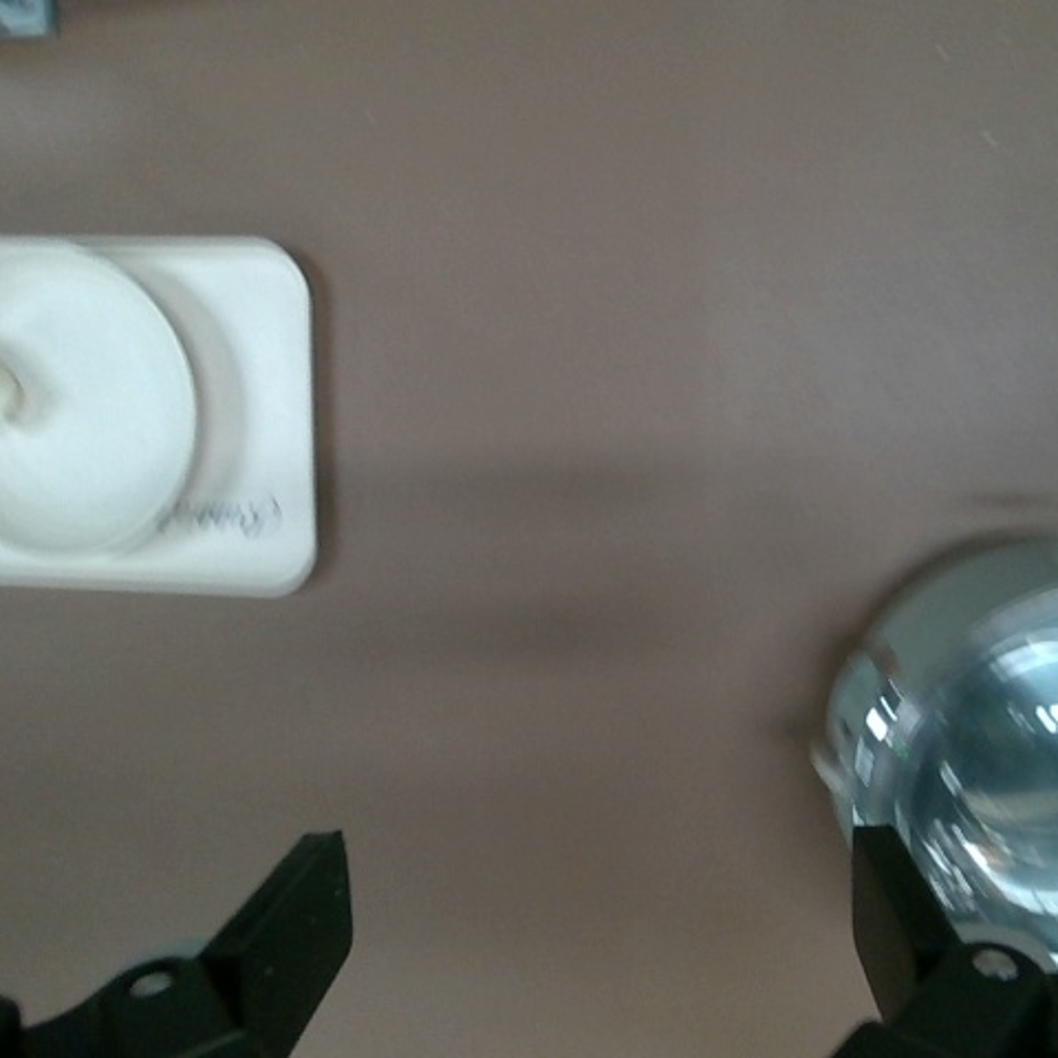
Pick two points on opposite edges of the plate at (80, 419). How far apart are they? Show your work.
Physical span ≈ 19.8 cm
Edges: (72, 247), (72, 549)
Span in the image = 549 − 247 = 302 px
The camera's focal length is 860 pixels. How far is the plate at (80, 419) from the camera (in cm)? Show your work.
Distance = focal length × physical span / span in the image = 860 × 19.8 / 302 = 56.4 cm
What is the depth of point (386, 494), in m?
0.550
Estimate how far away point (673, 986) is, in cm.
57.6
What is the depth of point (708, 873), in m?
0.562
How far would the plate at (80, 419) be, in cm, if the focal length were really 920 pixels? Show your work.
Distance = focal length × physical span / span in the image = 920 × 19.8 / 302 = 60.3 cm
